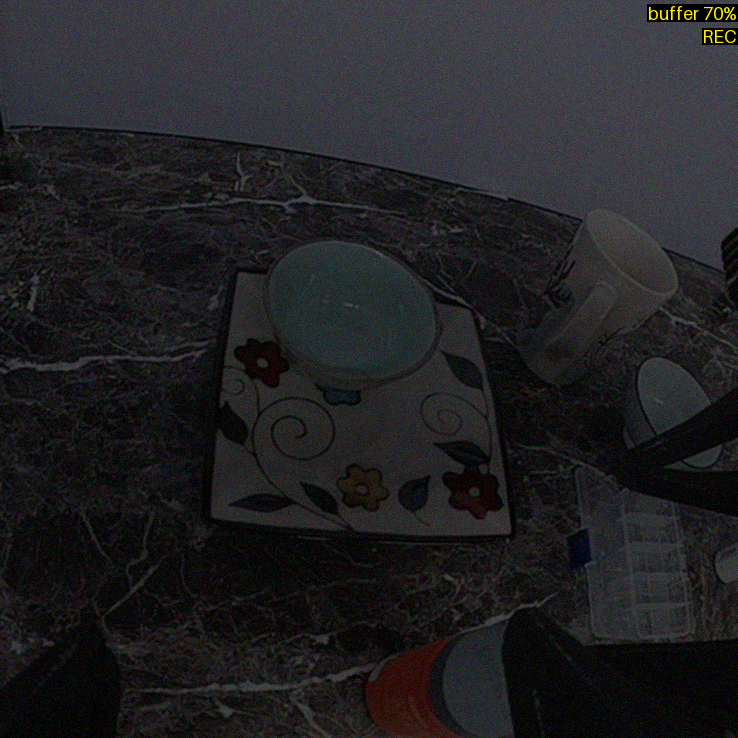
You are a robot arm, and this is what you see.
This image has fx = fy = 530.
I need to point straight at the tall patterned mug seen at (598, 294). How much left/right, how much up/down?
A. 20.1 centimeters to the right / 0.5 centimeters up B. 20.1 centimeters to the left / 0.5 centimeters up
A
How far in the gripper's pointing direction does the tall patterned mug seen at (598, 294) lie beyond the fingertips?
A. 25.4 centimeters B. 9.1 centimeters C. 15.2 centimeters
A
